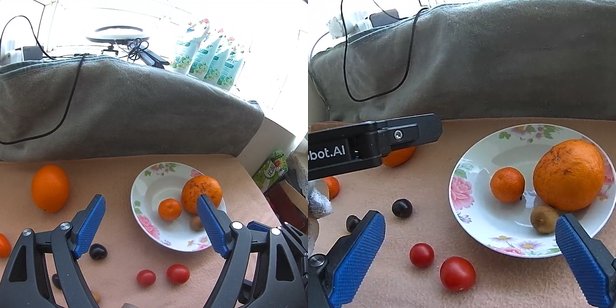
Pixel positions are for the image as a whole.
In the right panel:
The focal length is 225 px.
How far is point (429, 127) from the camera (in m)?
0.14
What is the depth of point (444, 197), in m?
0.27
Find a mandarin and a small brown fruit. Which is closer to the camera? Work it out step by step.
Mandarin: at (507, 184), depth ≈ 22.4 cm
Small brown fruit: at (544, 218), depth ≈ 18.8 cm
Comparison: 18.8 < 22.4
Closer to the camera: small brown fruit
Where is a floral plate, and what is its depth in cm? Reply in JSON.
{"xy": [460, 192], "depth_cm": 23.8}
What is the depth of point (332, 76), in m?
0.41
